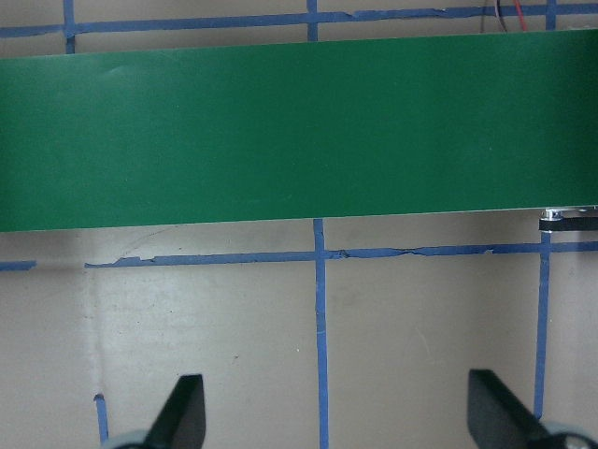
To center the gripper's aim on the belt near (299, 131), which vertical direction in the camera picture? Up.
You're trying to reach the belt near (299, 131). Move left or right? Left.
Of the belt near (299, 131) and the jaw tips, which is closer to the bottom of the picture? The jaw tips.
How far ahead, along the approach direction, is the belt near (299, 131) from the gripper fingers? 0.229 m.
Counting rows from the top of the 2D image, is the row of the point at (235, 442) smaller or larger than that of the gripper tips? Larger.
